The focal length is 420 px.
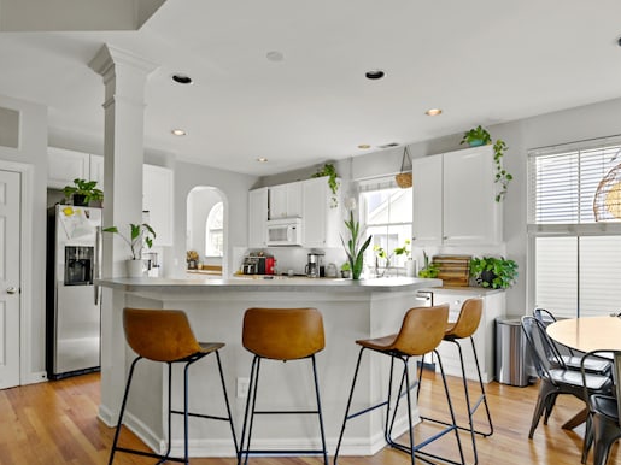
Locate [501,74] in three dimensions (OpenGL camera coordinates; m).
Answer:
(1.46, 1.21, -3.27)

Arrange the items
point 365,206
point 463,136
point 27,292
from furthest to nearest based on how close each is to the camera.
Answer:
point 365,206, point 463,136, point 27,292

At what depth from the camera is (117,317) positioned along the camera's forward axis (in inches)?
117

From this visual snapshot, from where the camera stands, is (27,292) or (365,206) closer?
(27,292)

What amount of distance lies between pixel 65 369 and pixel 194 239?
17.0ft

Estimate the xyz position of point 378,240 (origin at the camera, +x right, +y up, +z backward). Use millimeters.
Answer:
(925, -110, -5829)

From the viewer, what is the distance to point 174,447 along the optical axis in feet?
8.24

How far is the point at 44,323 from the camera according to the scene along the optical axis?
156 inches

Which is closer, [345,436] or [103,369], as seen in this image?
[345,436]

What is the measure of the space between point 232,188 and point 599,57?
5201mm

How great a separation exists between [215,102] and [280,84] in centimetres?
75

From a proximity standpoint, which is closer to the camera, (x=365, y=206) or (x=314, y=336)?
(x=314, y=336)

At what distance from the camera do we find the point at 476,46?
9.28 ft

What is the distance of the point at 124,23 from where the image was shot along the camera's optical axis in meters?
2.64

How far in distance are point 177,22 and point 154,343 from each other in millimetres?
1857

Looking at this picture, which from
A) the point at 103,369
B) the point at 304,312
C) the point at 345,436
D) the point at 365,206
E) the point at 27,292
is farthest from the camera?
the point at 365,206

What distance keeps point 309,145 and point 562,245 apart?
3.03 m

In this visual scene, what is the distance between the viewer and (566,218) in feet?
13.5

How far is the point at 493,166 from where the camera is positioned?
174 inches

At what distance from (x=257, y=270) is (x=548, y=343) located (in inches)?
187

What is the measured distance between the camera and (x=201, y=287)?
7.90 ft

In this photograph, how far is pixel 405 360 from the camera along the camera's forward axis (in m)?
2.27

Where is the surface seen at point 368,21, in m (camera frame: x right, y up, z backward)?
(0.34, 1.25, -2.52)
